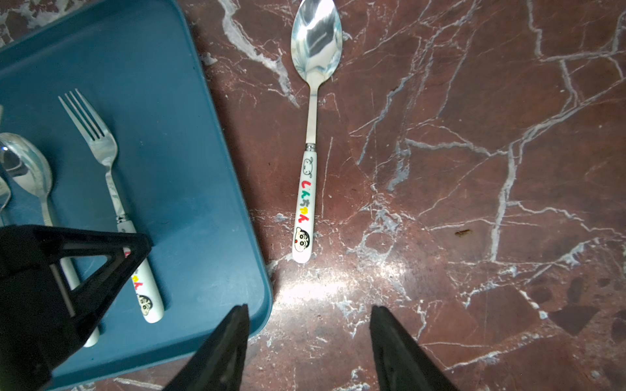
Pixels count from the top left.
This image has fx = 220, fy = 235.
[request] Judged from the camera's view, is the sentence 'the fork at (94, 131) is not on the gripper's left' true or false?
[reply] false
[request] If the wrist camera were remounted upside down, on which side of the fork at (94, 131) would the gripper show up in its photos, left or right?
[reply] left
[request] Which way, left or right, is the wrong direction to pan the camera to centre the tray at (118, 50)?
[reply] right
